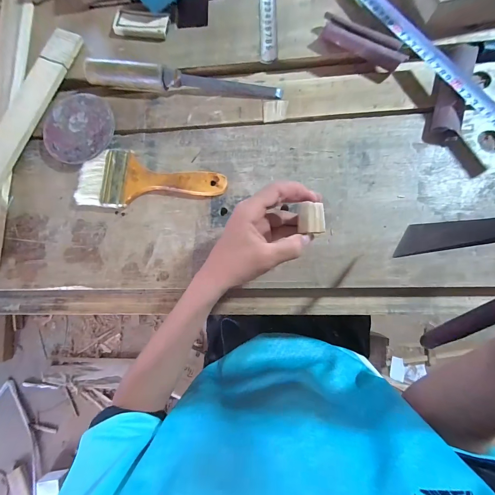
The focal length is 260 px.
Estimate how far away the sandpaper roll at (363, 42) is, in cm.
31.9
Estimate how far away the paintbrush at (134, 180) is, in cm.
32.4
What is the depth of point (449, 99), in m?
0.288
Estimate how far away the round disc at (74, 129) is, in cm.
34.0
